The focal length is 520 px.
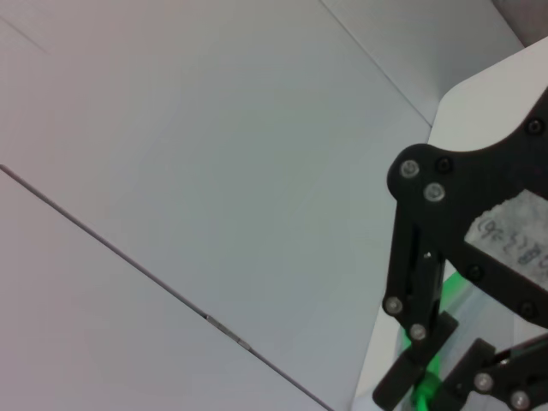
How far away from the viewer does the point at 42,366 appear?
0.328 meters

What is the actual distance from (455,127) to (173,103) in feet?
1.225

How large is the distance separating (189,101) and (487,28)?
1.831ft

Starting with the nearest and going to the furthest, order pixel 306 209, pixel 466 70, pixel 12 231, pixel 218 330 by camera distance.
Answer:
pixel 12 231 < pixel 218 330 < pixel 306 209 < pixel 466 70

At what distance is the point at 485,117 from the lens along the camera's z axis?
60.6cm

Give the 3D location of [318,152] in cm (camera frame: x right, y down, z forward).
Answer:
(5.0, -5.5, 52.1)

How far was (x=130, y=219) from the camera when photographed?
38.6cm

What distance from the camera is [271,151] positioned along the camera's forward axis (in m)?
0.483

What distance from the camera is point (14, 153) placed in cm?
35.0

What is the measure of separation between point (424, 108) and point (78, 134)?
440mm

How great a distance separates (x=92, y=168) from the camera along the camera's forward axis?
1.240 ft

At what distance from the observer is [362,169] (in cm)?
55.8

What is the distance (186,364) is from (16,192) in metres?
0.168

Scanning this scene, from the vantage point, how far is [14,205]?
0.342 m

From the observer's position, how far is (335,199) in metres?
0.521

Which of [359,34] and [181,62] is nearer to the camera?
[181,62]

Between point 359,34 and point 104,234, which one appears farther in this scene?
point 359,34

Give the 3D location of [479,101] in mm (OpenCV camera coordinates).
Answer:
(256, -129, 639)

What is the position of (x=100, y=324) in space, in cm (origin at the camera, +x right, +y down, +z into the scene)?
(-11.3, 7.9, 35.5)

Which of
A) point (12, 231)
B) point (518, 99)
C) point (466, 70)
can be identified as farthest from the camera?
point (466, 70)

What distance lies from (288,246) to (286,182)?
6.0cm

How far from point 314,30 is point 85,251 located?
1.131ft

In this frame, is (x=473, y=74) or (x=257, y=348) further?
(x=473, y=74)
